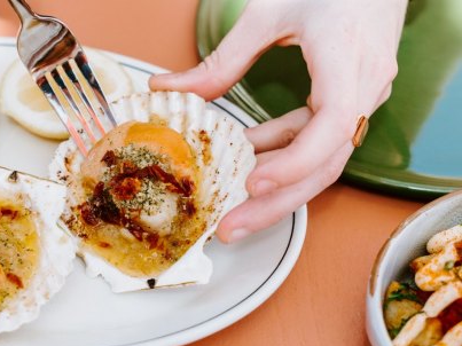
**Give me a length estimate for the lemon wedge.
[A] 23.9cm
[B] 6.9cm
[C] 10.4cm
[D] 15.8cm**
[B]

